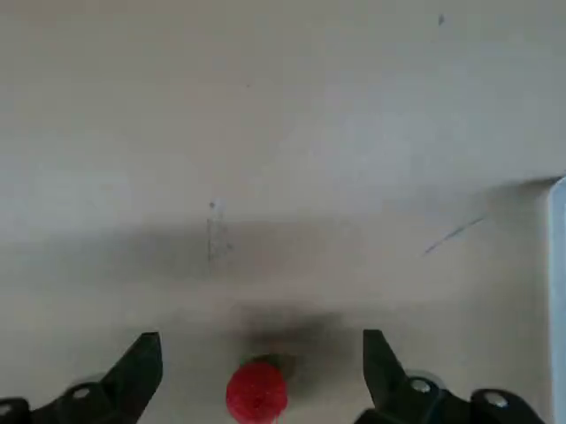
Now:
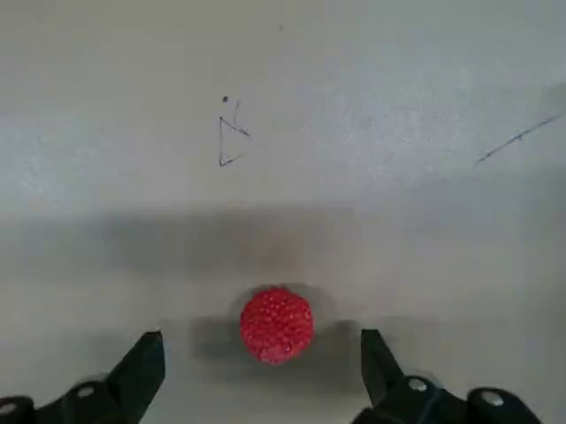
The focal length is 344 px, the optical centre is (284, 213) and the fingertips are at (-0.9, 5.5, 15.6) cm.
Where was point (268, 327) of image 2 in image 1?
[248, 404]
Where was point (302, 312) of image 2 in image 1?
[277, 389]
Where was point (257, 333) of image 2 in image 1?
[239, 408]
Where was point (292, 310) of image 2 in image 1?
[268, 388]
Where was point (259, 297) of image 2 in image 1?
[241, 375]
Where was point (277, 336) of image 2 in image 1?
[256, 410]
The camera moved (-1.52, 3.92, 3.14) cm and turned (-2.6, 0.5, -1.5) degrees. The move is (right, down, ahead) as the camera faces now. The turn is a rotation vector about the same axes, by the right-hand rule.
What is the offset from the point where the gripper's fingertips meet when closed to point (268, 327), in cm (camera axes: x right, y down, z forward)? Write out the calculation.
Same point in image 1: (248, 404)
Lens distortion: small
Without the rotation = (248, 404) rotated by (2.6, -0.5, 1.5) degrees = (241, 383)
Shift in y = 383 - 327 = 56 px
Pixels from centre = 383 - 213 = 170 px
Depth = (focal length * move down - pixels from centre * move ahead) / shift = (344 * 3.92 - 170 * 3.14) / 56 = (1348.48 - 533.8) / 56 = 814.68 / 56 = 14.5 cm
Right of the camera = (x - centre x) * depth / focal length = (268 - 284) * 14.5 / 344 = -0.7 cm
Down from the camera = (y - centre y) * depth / focal length = (327 - 213) * 14.5 / 344 = 4.8 cm
Offset = (right, down, depth) - fingertips = (-0.7, 4.8, 14.5) - (-0.9, 5.5, 15.6) = (0.2, -0.7, -1.1) cm
Is that point where the fingertips would close? yes
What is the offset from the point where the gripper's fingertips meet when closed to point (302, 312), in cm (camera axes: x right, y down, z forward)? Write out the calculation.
Same point in image 1: (277, 389)
Lens distortion: small
Without the rotation = (277, 389) rotated by (2.6, -0.5, 1.5) degrees = (270, 370)
Shift in y = 370 - 312 = 58 px
Pixels from centre = 370 - 213 = 157 px
Depth = (focal length * move down - pixels from centre * move ahead) / shift = (344 * 3.92 - 157 * 3.14) / 58 = (1348.48 - 492.98) / 58 = 855.5 / 58 = 14.8 cm
Right of the camera = (x - centre x) * depth / focal length = (302 - 284) * 14.8 / 344 = 0.8 cm
Down from the camera = (y - centre y) * depth / focal length = (312 - 213) * 14.8 / 344 = 4.3 cm
Offset = (right, down, depth) - fingertips = (0.8, 4.3, 14.8) - (-0.9, 5.5, 15.6) = (1.7, -1.2, -0.8) cm
Is that point where the fingertips would close? maybe
